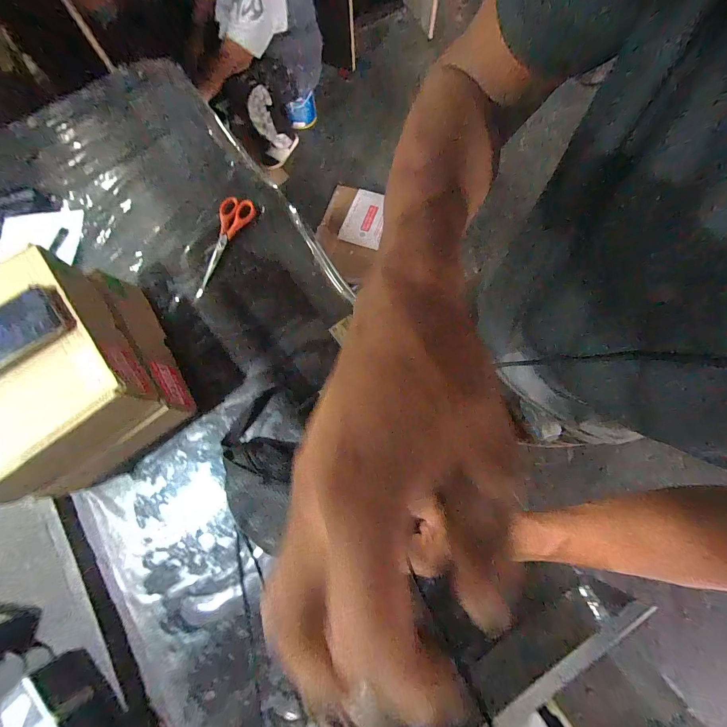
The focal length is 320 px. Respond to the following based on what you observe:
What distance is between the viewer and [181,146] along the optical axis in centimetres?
64.7

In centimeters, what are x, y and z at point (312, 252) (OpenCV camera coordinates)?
(-9.1, -19.9, 56.4)

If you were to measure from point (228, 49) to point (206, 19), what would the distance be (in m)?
0.126

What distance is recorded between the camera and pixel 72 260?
0.597 m

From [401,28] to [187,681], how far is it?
2707 millimetres

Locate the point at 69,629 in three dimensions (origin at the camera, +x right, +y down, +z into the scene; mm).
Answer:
(-400, 361, 429)

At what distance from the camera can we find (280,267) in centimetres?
57.2

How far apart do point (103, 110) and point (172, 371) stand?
60.7 centimetres

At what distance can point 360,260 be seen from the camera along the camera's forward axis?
151.5 centimetres

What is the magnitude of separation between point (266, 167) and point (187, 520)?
1.672 meters

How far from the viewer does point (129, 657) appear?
0.415 meters

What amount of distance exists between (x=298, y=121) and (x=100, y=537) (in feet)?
6.135

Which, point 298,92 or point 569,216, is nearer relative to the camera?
point 569,216

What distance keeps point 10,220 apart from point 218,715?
2.913ft

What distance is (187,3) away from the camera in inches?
42.13

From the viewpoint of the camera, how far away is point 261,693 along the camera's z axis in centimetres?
39.7

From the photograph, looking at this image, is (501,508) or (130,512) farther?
(130,512)

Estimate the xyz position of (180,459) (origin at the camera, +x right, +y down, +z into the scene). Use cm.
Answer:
(-28.1, 14.8, 48.5)

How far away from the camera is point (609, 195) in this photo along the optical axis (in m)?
0.245

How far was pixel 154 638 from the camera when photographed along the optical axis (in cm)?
42.0

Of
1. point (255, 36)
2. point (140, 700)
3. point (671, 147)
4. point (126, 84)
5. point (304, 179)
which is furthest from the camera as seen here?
point (304, 179)

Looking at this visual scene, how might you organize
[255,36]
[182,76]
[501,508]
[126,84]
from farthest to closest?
[255,36]
[182,76]
[126,84]
[501,508]

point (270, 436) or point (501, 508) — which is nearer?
point (501, 508)
